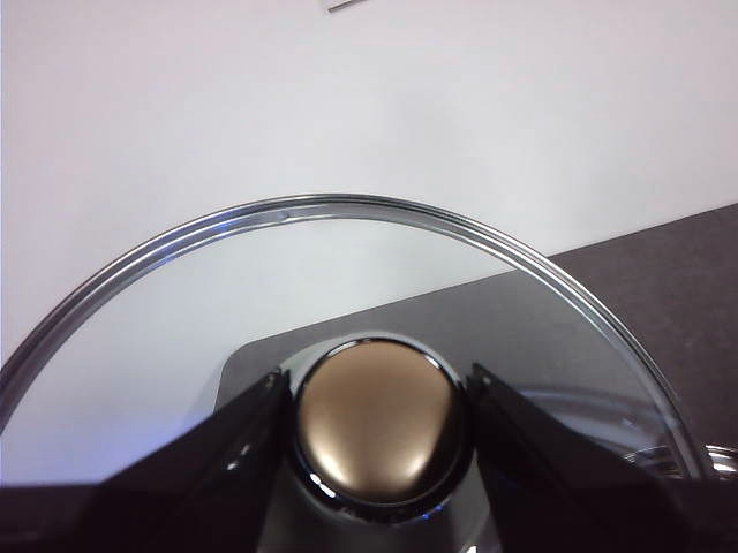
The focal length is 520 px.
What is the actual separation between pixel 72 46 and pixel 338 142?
363 mm

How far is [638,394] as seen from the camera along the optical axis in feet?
0.620

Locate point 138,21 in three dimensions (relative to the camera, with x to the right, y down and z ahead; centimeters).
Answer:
(-30.3, -32.5, 66.7)

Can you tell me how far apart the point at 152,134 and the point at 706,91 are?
0.763 m

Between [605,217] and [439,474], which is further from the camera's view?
[605,217]

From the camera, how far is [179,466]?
0.277 ft

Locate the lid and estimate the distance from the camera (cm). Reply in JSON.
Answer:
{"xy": [346, 248], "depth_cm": 76.4}

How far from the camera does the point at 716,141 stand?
0.770 meters

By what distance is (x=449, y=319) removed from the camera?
2.344 feet

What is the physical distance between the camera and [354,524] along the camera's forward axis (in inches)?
4.26

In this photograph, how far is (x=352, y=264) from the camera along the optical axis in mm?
771

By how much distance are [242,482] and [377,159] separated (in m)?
0.686

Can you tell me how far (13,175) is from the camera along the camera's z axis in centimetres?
74.7

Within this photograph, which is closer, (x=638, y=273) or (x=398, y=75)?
(x=398, y=75)

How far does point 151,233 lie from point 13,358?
686mm

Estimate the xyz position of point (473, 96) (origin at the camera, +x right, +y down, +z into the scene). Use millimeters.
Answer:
(128, -243, 703)

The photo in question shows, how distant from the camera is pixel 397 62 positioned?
0.680m

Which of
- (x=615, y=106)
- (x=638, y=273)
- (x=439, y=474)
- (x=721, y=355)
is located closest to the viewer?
(x=439, y=474)
